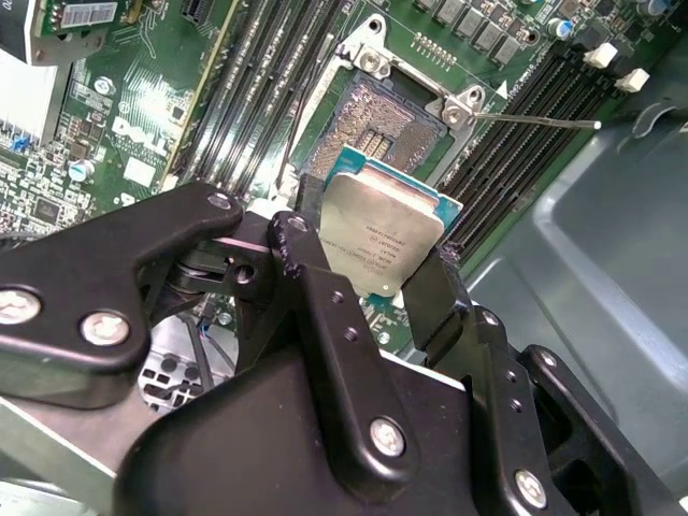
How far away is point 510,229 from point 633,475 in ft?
0.542

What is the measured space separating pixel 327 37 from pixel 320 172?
0.200 ft

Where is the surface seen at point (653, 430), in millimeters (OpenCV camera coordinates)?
(97, 54, 131)

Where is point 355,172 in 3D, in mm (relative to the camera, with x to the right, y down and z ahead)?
(4, -26, 135)

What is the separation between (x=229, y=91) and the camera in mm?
192

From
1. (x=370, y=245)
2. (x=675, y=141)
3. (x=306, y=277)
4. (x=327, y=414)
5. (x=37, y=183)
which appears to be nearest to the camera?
(x=327, y=414)

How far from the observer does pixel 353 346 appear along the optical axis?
0.074 m

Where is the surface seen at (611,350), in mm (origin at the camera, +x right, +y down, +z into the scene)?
(99, 35, 155)

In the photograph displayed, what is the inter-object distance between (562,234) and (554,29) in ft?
0.301

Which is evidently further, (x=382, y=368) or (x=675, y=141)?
(x=675, y=141)

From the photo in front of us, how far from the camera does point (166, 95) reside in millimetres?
194

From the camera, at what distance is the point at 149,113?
0.198m

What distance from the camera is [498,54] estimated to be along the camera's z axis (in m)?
0.182

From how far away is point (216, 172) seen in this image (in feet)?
0.691

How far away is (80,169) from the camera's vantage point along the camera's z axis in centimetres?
20.6

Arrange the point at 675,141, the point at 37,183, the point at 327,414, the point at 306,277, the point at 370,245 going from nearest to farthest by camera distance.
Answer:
1. the point at 327,414
2. the point at 306,277
3. the point at 370,245
4. the point at 675,141
5. the point at 37,183

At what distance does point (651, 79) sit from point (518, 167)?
0.068 meters

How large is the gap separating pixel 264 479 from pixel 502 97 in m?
0.196

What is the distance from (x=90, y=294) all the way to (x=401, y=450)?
5.1cm

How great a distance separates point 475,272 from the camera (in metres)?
0.246

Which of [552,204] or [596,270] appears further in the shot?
[552,204]

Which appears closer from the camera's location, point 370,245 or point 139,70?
point 370,245

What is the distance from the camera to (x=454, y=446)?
0.076 m
